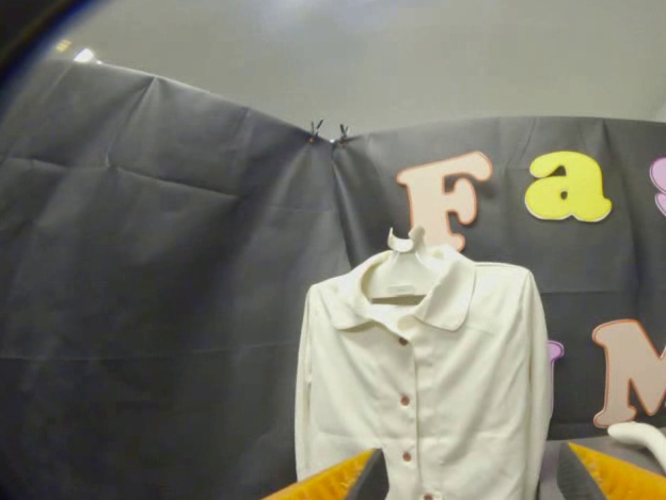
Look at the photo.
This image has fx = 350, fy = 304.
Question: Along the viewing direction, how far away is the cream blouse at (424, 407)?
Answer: 426 mm

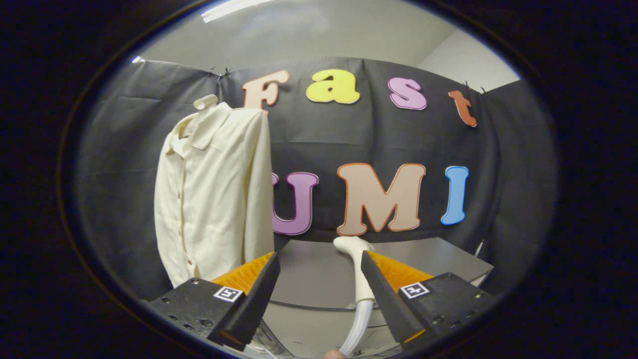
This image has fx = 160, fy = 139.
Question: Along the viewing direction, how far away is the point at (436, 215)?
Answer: 581 mm

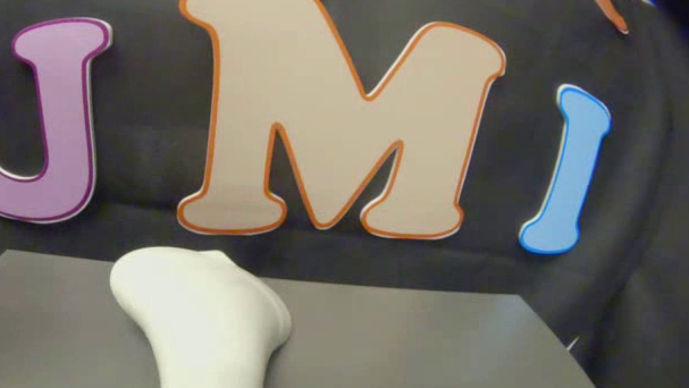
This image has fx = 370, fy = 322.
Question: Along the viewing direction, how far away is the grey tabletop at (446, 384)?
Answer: 219 mm

